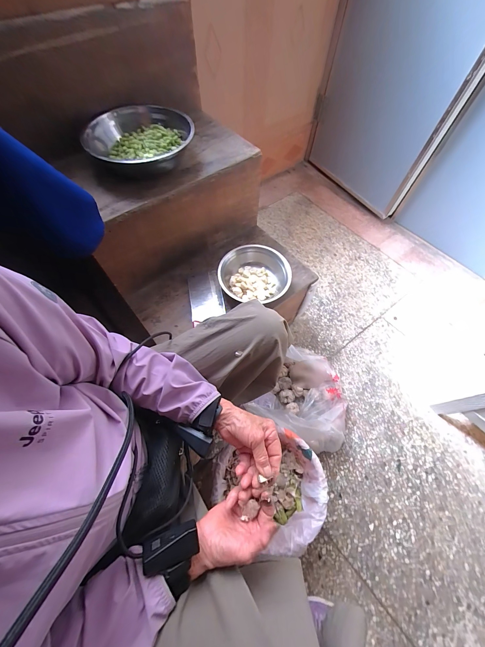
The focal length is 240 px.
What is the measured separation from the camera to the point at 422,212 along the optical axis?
1.211 metres

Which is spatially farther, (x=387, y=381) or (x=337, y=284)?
(x=337, y=284)

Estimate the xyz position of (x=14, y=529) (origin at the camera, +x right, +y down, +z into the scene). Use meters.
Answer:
(-0.172, 0.155, 0.184)

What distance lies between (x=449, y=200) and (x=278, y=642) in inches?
62.82

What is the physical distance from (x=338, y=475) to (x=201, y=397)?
60.0 cm

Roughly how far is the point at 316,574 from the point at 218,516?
50.4cm

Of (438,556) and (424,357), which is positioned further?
(424,357)

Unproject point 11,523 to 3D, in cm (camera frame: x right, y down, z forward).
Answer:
(-17.3, 15.0, 18.4)

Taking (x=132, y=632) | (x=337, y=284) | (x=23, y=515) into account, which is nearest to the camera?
(x=23, y=515)

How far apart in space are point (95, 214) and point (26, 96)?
345mm

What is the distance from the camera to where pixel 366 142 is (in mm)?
1420

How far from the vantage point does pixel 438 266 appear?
1.122m

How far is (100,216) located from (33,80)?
357 mm

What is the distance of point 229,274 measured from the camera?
762mm

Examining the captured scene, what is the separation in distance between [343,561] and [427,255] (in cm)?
123.4

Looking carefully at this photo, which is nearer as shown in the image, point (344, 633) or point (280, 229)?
point (344, 633)

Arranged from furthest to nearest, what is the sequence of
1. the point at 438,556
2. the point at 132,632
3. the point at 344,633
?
the point at 438,556, the point at 344,633, the point at 132,632

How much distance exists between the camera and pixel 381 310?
101.4 cm

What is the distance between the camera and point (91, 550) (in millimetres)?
241

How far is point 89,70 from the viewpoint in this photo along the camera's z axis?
22.18 inches

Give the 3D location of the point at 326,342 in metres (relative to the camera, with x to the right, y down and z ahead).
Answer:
(0.326, 0.073, 0.945)

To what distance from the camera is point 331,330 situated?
38.11 inches

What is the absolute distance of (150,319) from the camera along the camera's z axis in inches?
26.81
